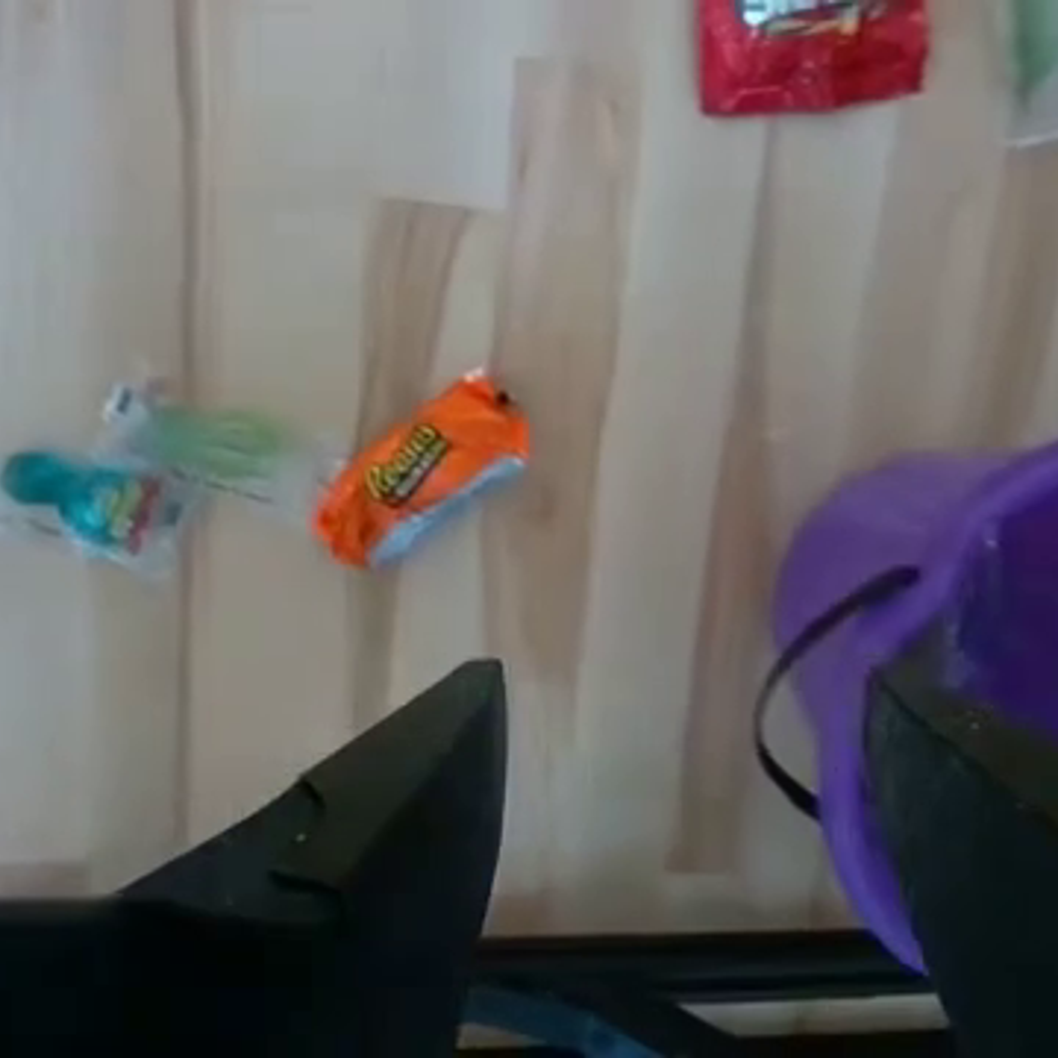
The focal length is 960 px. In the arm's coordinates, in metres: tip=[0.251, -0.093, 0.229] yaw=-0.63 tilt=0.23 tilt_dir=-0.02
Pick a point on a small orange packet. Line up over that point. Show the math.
Small orange packet: pixel (454, 454)
Going straight down, the gripper lands at: (510, 455)
Gap right in the picture ≈ -0.019 m
Gap up in the picture ≈ 0.001 m
Picture right, in the arm's axes = (cos(yaw), sin(yaw)) = (cos(-0.63), sin(-0.63)) = (0.808, -0.589)
Picture up, in the arm's axes = (-sin(yaw), cos(yaw)) = (0.589, 0.808)
Move = gap right · picture right + gap up · picture up = -0.019 · (0.808, -0.589) + 0.001 · (0.589, 0.808) = (-0.015, 0.012) m
Goal = tip + move = (0.251, -0.093) + (-0.015, 0.012) = (0.236, -0.081) m
Length of the move = √((-0.015)² + 0.012²) = 0.019 m
Lined up before moving (within 0.02 m)? 0.019 < 0.02, so yes
